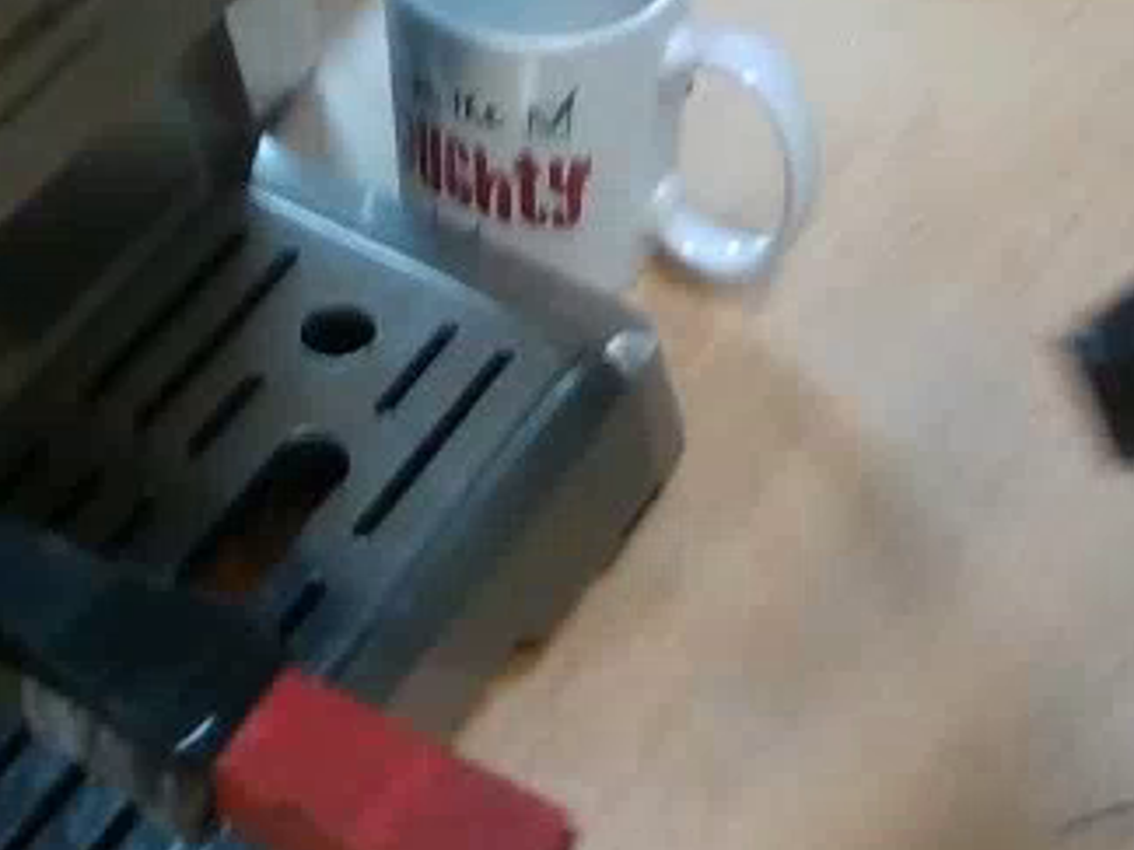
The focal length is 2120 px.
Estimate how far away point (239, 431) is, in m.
0.495
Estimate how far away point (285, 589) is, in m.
0.469
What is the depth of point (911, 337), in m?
0.591
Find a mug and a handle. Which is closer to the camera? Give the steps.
Mug: pixel (533, 57), depth ~ 52.2 cm
Handle: pixel (36, 617), depth ~ 29.3 cm
Depths: 29.3 < 52.2
Answer: handle
